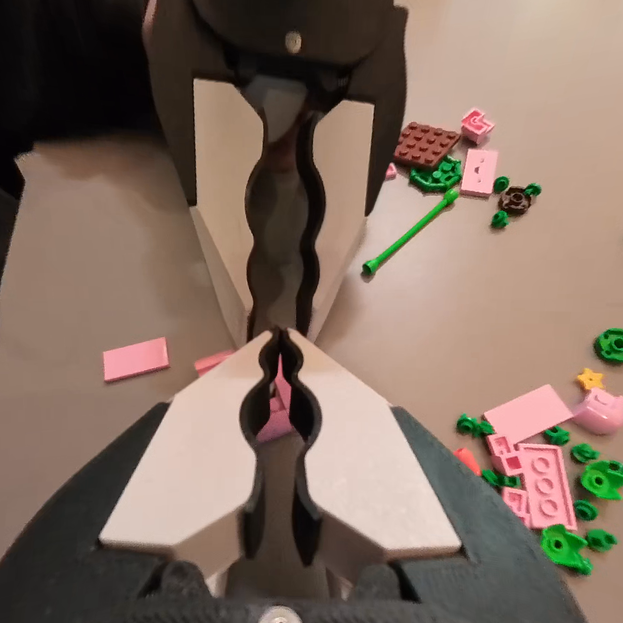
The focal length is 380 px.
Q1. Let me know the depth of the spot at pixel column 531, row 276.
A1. 20.4 centimetres.

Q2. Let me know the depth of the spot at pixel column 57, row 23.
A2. 22.9 centimetres.

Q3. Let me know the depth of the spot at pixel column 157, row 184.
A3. 24.5 centimetres.

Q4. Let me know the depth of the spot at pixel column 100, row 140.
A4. 26.8 centimetres.

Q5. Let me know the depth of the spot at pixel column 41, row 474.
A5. 15.6 centimetres.

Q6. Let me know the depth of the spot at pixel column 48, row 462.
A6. 15.9 centimetres.

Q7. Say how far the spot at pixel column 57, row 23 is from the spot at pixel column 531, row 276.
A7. 28.9 centimetres.

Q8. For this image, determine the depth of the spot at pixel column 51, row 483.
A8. 15.4 centimetres.

